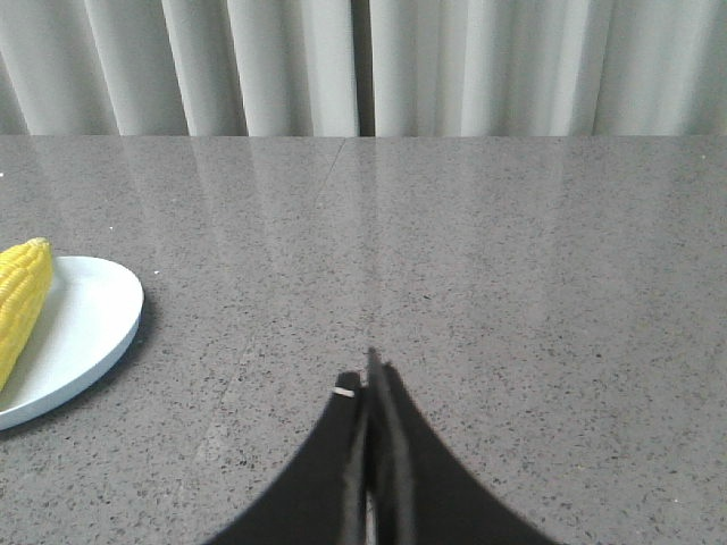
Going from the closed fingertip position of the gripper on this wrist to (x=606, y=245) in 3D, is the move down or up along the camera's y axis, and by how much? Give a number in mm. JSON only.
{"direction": "up", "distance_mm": 44}

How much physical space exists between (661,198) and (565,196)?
3.53 inches

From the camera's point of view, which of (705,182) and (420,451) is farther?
(705,182)

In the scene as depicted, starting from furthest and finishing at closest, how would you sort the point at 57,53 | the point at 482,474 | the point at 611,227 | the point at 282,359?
the point at 57,53 > the point at 611,227 > the point at 282,359 > the point at 482,474

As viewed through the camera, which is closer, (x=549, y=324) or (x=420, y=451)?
(x=420, y=451)

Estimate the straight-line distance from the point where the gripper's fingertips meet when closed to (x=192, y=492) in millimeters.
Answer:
218

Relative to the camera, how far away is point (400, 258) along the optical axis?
480 millimetres

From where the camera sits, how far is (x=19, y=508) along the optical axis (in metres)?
0.291

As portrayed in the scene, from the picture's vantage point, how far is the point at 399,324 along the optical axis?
40.4 centimetres

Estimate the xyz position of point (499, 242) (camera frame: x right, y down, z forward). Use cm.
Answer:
(12.4, -1.5, 49.6)

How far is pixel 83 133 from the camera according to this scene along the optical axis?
82.8 cm

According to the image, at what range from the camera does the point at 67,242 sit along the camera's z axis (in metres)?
0.533

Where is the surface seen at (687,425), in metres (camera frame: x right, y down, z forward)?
(0.184, 0.093, 0.316)

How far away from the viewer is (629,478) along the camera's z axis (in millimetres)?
289

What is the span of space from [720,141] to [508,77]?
0.261 metres

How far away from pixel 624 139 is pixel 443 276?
1.258 ft

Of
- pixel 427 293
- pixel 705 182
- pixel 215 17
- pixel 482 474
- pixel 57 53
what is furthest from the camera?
pixel 57 53

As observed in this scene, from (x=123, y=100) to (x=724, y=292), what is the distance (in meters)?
0.728

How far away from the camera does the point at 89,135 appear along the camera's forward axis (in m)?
0.805

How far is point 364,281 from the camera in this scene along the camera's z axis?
45.4 cm

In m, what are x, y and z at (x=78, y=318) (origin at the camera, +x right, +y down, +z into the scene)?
(-0.210, 0.044, 0.421)

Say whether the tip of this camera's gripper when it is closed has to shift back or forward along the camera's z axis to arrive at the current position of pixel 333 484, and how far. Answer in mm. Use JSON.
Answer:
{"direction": "back", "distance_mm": 43}

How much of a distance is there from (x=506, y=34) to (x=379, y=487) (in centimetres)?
67.5

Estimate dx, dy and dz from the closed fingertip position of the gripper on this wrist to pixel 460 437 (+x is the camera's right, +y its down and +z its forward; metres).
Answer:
(0.054, 0.068, 0.200)

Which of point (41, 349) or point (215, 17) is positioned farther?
point (215, 17)

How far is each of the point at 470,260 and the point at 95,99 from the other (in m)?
0.623

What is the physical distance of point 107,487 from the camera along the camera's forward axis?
0.299 metres
